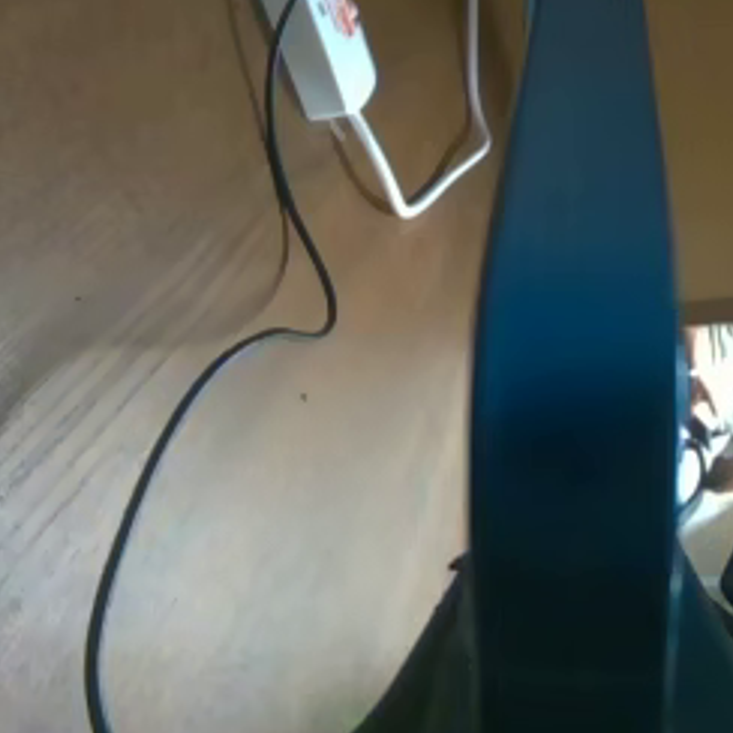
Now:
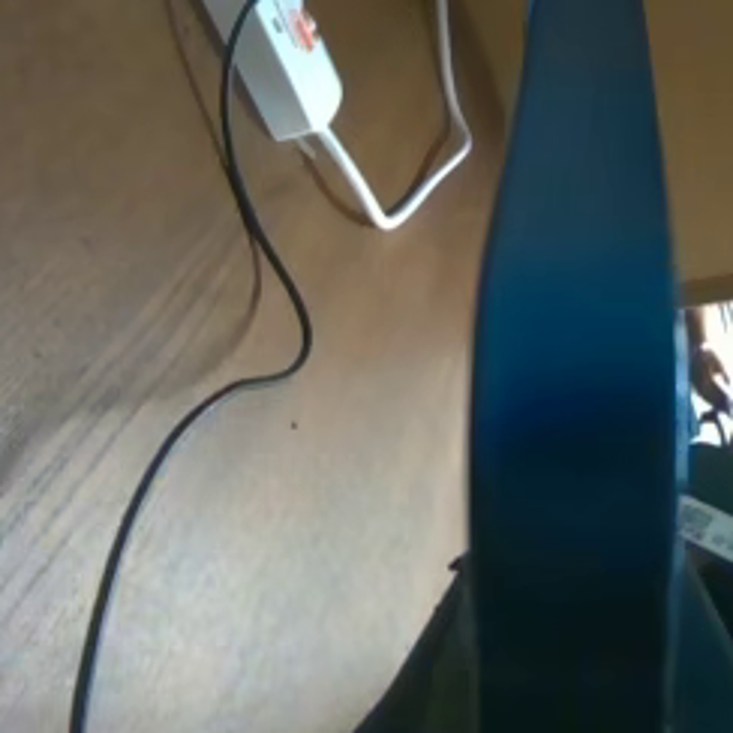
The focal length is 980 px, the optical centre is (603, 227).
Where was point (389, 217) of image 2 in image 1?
[408, 206]
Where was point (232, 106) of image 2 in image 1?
[275, 81]
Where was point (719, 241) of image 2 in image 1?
[718, 265]
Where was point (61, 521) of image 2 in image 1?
[85, 459]
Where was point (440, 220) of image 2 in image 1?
[454, 215]
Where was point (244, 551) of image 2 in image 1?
[249, 512]
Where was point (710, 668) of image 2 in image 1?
on the gripper
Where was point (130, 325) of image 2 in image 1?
[163, 280]
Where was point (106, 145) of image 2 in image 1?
[155, 105]
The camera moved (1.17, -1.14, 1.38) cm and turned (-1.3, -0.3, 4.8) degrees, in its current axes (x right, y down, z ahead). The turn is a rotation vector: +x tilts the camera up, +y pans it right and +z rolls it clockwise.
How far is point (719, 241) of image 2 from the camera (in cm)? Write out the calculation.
Same point in image 1: (718, 265)
Lens distortion: small
Corrected for the turn = (718, 265) rotated by (1.3, 0.3, -4.8) degrees = (725, 233)
Disparity in y = 233 - 241 = -8 px, too small to triangulate
Estimated depth ≈ 100.1 cm
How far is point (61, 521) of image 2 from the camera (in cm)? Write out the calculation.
Same point in image 1: (85, 459)
Lens distortion: small
Corrected for the turn = (85, 459) rotated by (1.3, 0.3, -4.8) degrees = (115, 477)
Disparity in x = 115 - 61 = 54 px
Pixels from centre = 115 - 603 = -488 px
Depth = (focal length × move right - pixels from centre × move ahead) / disparity = (980 × 1.17 - (-488) × 1.38) / 54 = (1146.6 - (-673.44)) / 54 = 1820.04 / 54 = 33.7 cm
